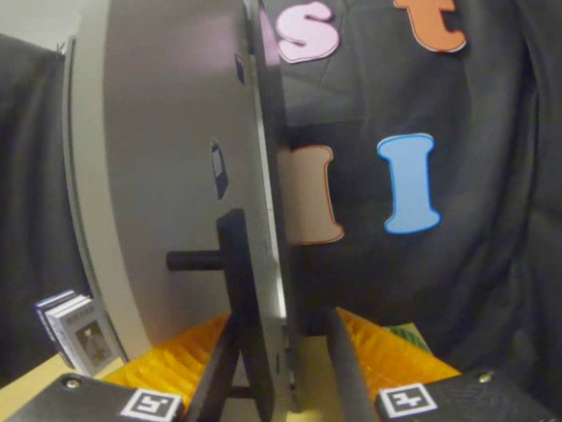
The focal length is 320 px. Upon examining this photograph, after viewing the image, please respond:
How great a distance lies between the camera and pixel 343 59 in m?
0.724

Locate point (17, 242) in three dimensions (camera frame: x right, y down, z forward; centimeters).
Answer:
(-94.4, 15.2, 84.5)

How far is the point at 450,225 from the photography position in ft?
2.492

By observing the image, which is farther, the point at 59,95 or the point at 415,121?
the point at 59,95

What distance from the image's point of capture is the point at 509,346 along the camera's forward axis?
773 millimetres

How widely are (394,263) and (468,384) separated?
79.8cm

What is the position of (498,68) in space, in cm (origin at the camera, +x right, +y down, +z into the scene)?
(58.8, -42.6, 61.8)

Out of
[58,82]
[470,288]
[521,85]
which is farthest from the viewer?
[58,82]

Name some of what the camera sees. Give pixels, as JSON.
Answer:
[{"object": "dark handle", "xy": [238, 285]}, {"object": "shoe cabinet door", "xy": [168, 149]}]

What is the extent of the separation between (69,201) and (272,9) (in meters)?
1.107

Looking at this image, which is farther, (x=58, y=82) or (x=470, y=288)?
(x=58, y=82)

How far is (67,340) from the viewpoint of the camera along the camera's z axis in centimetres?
62.1

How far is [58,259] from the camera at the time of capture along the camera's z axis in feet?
3.345

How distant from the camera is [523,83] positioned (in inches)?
24.17

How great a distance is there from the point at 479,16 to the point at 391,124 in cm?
48.2

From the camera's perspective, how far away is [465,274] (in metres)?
0.779

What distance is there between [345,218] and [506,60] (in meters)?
0.690

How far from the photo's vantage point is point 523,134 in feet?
2.153
